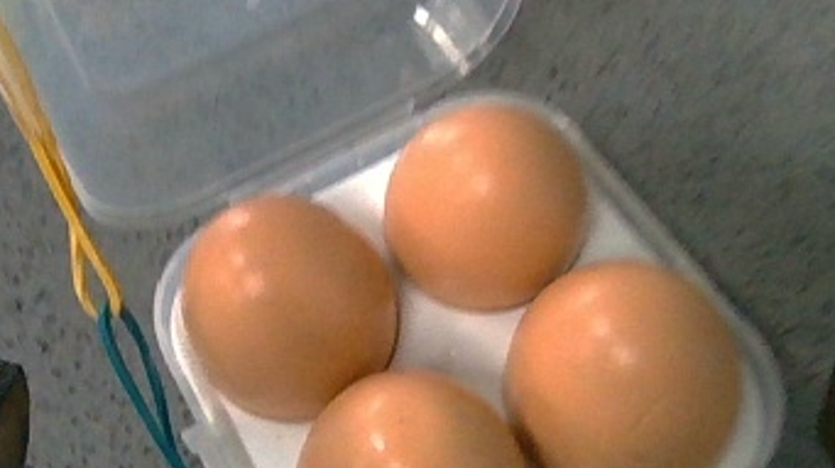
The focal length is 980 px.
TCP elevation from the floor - 4.6 inches
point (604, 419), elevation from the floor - 2.1 inches
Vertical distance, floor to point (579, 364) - 2.2 inches
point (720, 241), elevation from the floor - 0.0 inches
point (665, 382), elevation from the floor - 2.2 inches
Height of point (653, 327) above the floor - 2.3 inches
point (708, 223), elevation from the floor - 0.0 inches
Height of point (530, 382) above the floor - 1.9 inches
